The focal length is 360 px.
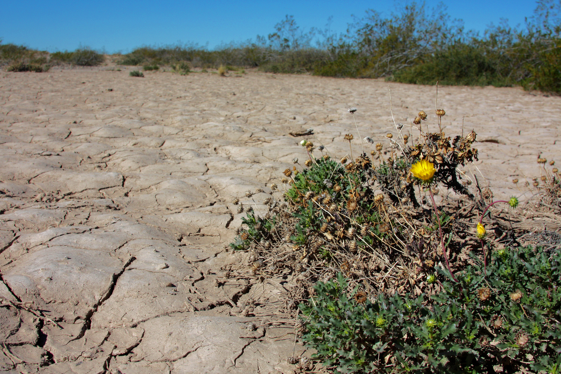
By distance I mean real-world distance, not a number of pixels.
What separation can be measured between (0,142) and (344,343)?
15.5 feet

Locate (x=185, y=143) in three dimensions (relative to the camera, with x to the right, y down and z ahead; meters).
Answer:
(-1.26, -0.58, 4.74)

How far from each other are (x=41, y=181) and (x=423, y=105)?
6.86 m

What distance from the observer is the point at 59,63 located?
50.6ft

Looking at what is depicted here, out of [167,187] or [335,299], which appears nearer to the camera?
[335,299]

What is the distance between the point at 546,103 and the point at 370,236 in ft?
25.3

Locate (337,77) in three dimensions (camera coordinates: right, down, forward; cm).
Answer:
(231, -448, 1458)

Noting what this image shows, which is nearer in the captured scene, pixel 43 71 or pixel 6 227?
pixel 6 227

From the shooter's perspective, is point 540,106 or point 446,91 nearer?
point 540,106

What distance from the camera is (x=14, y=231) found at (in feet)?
7.90

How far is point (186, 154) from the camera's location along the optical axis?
434cm

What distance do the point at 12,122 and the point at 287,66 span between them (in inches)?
534

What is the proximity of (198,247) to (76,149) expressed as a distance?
2.60 meters

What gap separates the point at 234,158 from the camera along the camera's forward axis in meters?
4.31

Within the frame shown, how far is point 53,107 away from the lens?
247 inches

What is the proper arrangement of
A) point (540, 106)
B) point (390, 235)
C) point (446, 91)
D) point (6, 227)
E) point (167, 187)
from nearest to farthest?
point (390, 235)
point (6, 227)
point (167, 187)
point (540, 106)
point (446, 91)

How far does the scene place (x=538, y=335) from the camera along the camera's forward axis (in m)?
1.37

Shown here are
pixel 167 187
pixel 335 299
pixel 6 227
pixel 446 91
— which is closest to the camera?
pixel 335 299

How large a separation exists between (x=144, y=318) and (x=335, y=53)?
16.9 metres

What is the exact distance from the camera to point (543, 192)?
2.94 metres

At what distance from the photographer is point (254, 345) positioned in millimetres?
1743

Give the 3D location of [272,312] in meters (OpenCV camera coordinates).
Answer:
(-0.05, 0.72, 2.04)

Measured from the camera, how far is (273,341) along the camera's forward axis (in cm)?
179
